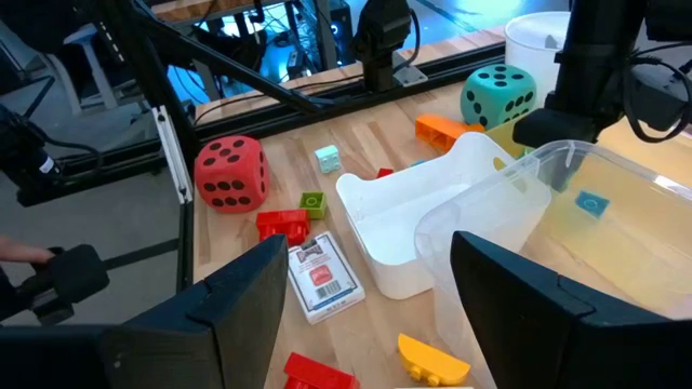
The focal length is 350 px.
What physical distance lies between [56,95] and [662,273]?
373.3cm

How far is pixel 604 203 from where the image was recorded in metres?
0.31

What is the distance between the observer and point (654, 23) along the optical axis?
285 millimetres

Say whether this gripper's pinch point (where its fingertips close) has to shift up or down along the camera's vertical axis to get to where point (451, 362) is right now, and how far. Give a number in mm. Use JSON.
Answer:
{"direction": "down", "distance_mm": 125}

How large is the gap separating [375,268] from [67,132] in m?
2.79

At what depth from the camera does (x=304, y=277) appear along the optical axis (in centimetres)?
39.1

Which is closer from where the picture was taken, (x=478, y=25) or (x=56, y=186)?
(x=56, y=186)

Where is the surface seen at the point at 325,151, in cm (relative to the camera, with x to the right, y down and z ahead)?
(-2.8, -6.2, 53.5)

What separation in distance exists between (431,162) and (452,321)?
0.650 feet

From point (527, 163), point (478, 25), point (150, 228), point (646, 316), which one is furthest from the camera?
point (478, 25)

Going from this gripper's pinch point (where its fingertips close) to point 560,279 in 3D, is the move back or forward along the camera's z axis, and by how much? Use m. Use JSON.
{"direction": "back", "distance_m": 0.035}

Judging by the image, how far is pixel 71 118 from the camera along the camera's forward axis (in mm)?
2485

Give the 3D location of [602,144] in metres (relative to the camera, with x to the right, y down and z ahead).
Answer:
(0.355, -0.067, 0.480)

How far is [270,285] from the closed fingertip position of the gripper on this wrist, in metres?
0.04

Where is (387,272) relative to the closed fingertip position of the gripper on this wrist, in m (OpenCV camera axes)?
(0.030, 0.058, 0.227)

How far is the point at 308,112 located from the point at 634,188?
0.47 metres

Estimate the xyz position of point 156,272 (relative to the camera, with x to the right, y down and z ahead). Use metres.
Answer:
(-0.804, 0.342, 1.500)

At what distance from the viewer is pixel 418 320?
35.7 centimetres

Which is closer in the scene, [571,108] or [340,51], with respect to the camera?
[571,108]

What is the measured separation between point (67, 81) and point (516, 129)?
2.02 metres

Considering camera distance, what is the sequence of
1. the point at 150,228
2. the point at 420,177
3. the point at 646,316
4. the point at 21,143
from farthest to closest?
the point at 150,228
the point at 21,143
the point at 420,177
the point at 646,316

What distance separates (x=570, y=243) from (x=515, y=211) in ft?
0.36

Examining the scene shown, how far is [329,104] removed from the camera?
2.080 ft

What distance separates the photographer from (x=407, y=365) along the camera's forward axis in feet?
1.02

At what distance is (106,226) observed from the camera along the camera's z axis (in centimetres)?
174.9

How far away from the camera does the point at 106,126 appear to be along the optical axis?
2.32 m

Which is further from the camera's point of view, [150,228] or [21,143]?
[150,228]
